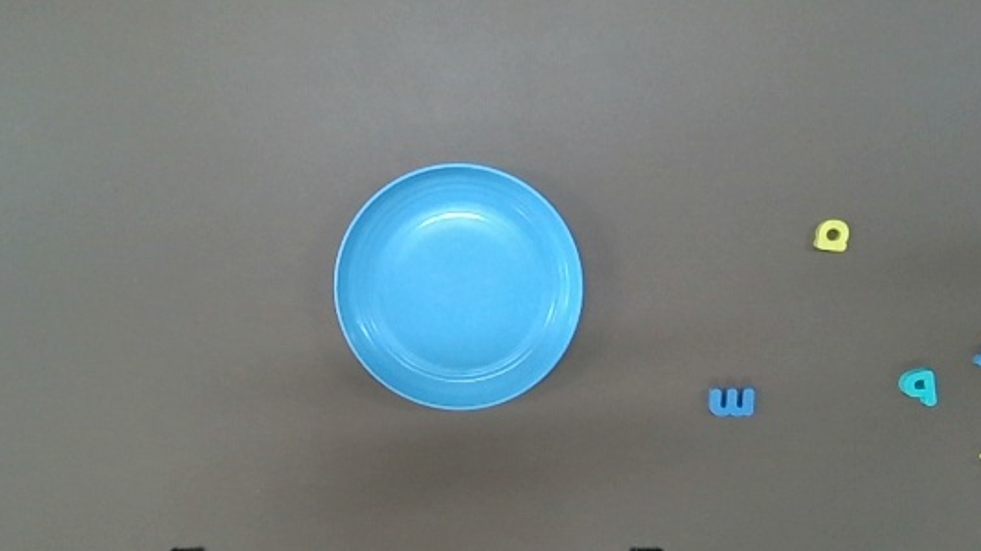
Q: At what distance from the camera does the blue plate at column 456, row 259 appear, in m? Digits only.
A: 0.581
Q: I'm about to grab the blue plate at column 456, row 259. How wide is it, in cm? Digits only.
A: 19.5
